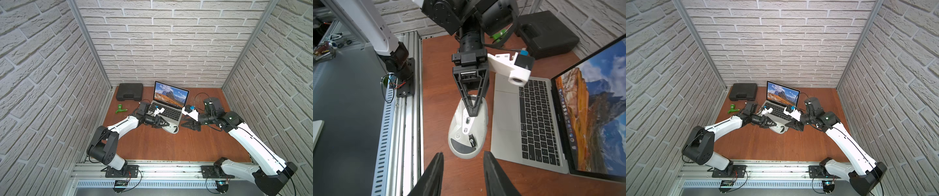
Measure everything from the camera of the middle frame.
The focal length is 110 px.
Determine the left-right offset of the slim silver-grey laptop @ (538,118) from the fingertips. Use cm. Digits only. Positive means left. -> -24.6
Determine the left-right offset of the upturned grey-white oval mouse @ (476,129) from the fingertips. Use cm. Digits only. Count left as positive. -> -2.0
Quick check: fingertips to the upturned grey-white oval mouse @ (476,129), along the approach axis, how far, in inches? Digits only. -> 3.1
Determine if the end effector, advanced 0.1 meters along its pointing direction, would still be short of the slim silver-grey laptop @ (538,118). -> Yes.
